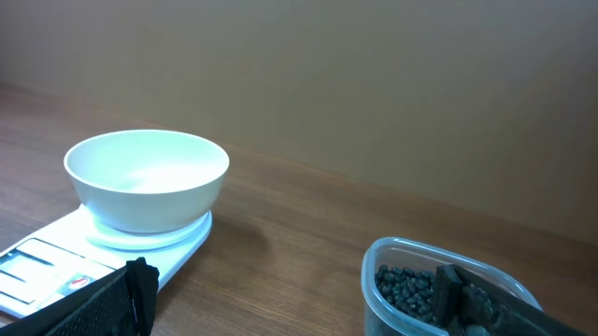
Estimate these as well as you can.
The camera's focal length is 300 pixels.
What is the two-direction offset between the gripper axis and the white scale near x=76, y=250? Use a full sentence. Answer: The sideways and vertical offset from the gripper's axis to the white scale near x=76, y=250 is 22.3 centimeters to the left and 13.1 centimeters down.
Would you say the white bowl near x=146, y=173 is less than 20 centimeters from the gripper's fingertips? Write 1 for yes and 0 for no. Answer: 0
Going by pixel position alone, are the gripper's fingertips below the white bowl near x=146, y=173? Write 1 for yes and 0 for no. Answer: 1.
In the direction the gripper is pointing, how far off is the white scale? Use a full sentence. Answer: In the pointing direction, the distance still to close between the jaws and the white scale is 16.7 centimeters.
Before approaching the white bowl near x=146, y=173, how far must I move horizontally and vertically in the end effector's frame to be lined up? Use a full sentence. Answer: The alignment correction needed for the white bowl near x=146, y=173 in the gripper frame is 20.2 centimeters to the left and 10.3 centimeters down.
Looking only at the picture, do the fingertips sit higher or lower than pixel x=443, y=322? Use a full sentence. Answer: In the picture, the fingertips appear higher than pixel x=443, y=322.
